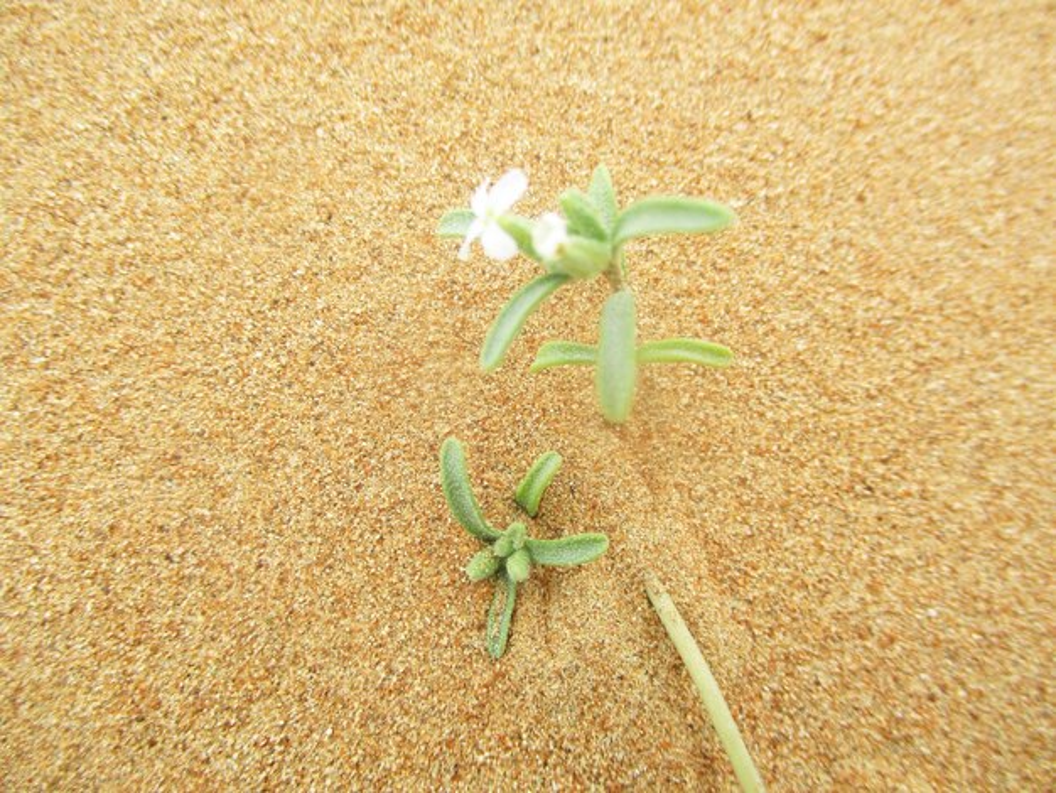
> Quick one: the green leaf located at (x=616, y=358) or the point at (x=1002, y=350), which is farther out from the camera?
The point at (x=1002, y=350)
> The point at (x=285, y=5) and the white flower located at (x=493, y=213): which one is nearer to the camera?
The white flower located at (x=493, y=213)
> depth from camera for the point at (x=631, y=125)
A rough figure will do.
0.17m
